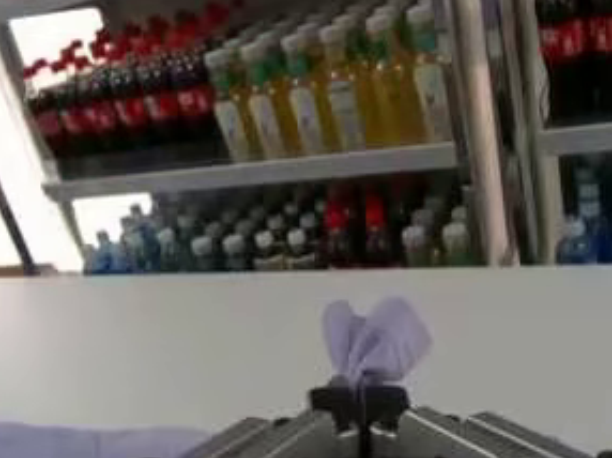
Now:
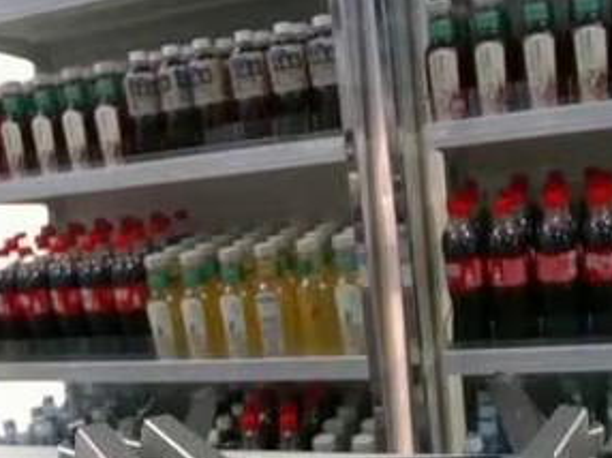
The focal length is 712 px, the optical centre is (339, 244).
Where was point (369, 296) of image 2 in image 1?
[451, 74]
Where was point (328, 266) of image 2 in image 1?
[404, 45]
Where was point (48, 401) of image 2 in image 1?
[135, 210]
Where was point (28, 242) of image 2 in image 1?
[84, 51]
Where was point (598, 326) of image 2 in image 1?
out of view
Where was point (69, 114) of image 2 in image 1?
out of view
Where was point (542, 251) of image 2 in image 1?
out of view
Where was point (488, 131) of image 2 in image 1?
out of view
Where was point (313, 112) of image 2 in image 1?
out of view
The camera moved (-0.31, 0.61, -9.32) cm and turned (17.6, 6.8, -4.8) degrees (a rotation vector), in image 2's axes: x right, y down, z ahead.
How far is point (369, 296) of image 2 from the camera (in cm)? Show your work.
Match in image 1: (451, 74)
Lens distortion: small
Corrected for the turn = (451, 74) rotated by (-17.6, -6.8, 4.8) degrees = (368, 303)
Parallax in y = 303 - 296 = 7 px, too small to triangulate
Estimated depth ≈ 104.2 cm
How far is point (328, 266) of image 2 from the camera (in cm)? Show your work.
Match in image 1: (404, 45)
Lens distortion: small
Corrected for the turn = (404, 45) rotated by (-17.6, -6.8, 4.8) degrees = (325, 271)
Parallax in y = 271 - 266 = 5 px, too small to triangulate
Estimated depth ≈ 120.0 cm
